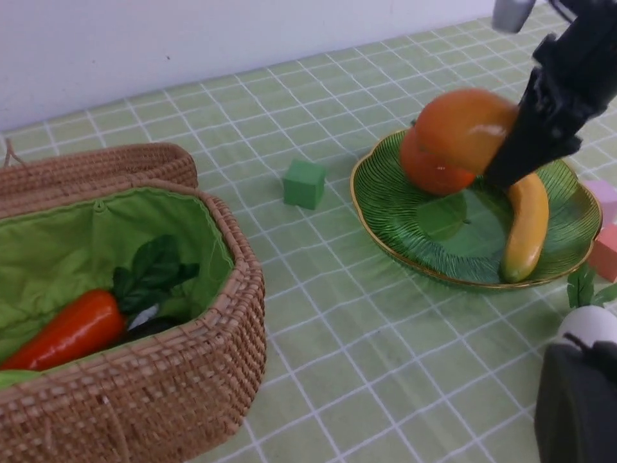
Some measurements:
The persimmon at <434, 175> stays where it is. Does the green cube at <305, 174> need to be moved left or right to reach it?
Right.
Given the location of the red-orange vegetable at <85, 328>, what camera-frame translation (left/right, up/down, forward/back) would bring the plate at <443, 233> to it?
Left 11.2 inches, down 2.8 inches and back 6.1 inches.
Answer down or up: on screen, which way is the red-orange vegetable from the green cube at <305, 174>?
Down.
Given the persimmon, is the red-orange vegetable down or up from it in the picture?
Down.
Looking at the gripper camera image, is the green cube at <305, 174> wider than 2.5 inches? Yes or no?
No.
